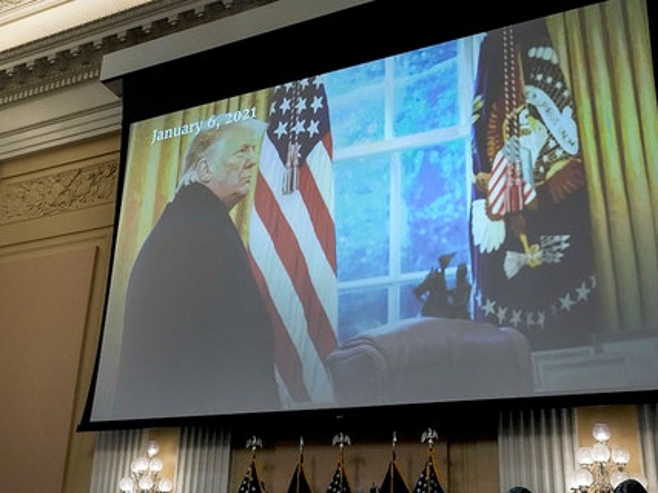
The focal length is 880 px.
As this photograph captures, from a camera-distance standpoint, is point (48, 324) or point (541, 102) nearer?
point (541, 102)

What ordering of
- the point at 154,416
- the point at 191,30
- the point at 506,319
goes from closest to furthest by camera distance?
the point at 506,319
the point at 154,416
the point at 191,30

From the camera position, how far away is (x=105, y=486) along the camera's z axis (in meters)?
6.50

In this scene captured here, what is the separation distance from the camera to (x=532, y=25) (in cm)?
601

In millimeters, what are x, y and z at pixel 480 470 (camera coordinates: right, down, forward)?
(909, 1354, 5367)

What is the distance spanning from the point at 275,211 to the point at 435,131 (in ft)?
4.26

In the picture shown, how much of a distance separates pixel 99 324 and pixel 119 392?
3.32 ft

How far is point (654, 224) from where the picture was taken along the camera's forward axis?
16.9 ft

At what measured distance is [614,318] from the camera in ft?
16.4

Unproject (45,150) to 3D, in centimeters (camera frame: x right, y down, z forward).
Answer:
(-278, -94, 848)

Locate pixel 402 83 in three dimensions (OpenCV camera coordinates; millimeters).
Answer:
(529, -1168, 6359)

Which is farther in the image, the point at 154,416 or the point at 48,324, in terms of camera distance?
the point at 48,324

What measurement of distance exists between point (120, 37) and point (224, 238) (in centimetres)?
266

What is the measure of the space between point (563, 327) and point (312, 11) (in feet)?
10.7

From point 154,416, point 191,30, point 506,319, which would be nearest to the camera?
point 506,319

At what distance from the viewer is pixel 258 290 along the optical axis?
626cm

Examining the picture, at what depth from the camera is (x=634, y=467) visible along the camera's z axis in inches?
195

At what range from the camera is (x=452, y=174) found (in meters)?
5.87

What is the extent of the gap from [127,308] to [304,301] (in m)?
1.57

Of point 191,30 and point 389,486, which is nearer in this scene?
point 389,486

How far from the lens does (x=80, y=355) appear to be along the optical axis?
23.8ft

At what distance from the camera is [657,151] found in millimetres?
5291

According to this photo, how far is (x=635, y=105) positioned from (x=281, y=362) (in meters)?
2.77
